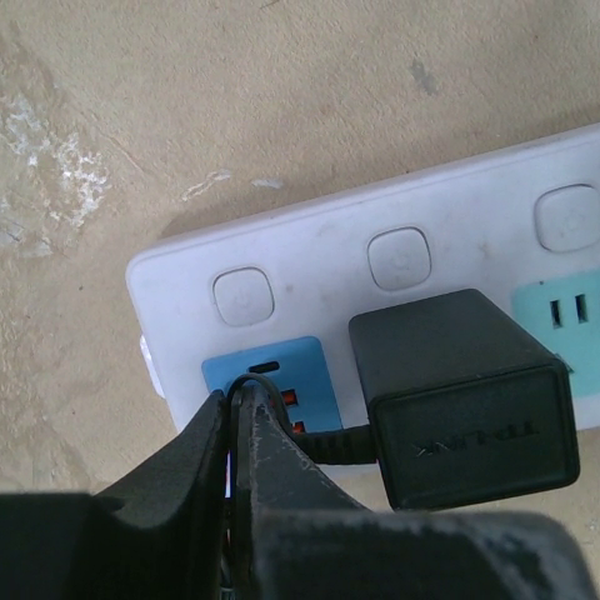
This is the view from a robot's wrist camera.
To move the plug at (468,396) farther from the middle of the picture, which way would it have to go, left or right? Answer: Right
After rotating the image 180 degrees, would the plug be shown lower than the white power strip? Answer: No
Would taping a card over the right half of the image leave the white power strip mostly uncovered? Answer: No
